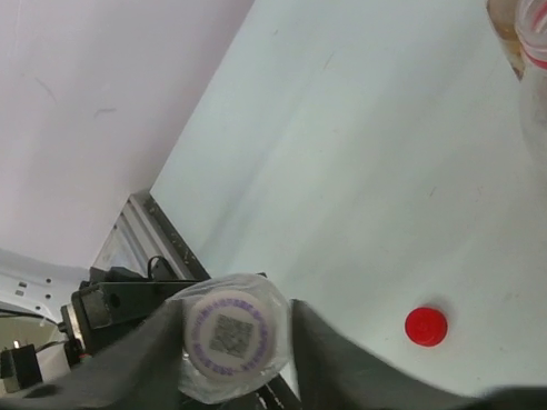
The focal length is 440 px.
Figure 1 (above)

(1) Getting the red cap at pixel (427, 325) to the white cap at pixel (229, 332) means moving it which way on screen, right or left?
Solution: left
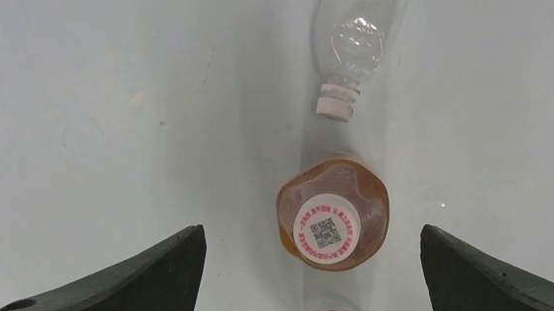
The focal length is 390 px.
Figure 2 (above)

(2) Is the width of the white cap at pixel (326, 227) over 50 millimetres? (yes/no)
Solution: No.
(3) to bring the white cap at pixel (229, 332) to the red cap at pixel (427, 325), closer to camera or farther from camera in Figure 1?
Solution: farther
